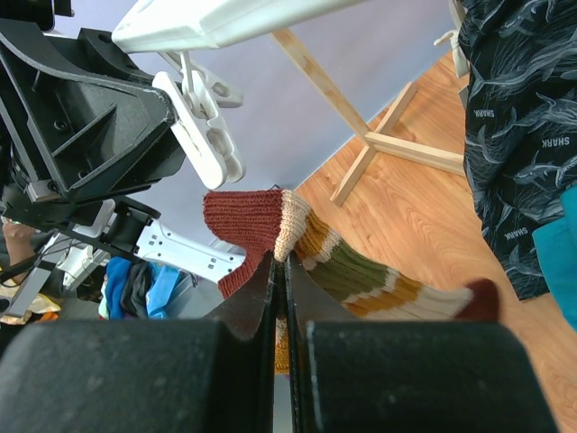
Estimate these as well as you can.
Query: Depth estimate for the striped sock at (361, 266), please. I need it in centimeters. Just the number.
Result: 14.9
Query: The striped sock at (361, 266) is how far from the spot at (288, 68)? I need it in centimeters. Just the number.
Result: 56.6
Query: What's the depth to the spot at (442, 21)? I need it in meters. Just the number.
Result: 0.650
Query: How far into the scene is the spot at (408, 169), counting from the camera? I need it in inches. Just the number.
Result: 23.4
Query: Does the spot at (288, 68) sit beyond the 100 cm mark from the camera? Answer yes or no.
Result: No.
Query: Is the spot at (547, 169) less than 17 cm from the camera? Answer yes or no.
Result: No.
